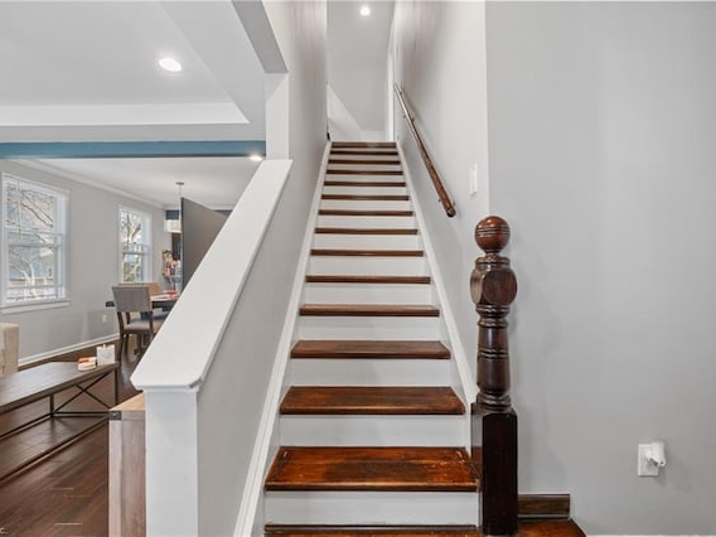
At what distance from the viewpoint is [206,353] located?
924 millimetres

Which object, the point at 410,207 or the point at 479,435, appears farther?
the point at 410,207

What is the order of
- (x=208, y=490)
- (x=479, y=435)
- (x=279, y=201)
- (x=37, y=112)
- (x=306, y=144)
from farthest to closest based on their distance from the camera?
(x=37, y=112) → (x=306, y=144) → (x=279, y=201) → (x=479, y=435) → (x=208, y=490)

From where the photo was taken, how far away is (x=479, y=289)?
1217 millimetres

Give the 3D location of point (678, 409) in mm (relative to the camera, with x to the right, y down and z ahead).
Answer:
(1150, 503, 1291)

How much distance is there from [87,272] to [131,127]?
3421mm

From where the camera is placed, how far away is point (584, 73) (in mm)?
1295

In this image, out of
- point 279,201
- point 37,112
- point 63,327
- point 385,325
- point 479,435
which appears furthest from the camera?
point 63,327

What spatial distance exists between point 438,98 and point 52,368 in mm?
3557

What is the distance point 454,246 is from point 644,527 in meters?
1.27

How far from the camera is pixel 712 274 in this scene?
1290 millimetres

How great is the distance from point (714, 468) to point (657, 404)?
0.30 metres

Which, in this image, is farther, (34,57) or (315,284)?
(34,57)

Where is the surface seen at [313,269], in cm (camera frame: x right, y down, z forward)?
(-29, 0, 242)

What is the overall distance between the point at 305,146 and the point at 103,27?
1545 mm

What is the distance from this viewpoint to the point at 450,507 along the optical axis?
1283 millimetres

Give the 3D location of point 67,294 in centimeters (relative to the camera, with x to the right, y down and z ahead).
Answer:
(-439, 39, 565)

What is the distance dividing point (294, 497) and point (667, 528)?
133 cm

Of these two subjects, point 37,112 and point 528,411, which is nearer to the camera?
point 528,411

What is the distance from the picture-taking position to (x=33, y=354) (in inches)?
199

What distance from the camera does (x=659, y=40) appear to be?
1288 mm

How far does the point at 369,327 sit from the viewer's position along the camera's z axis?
2.00 metres

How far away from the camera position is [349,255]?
96.4 inches
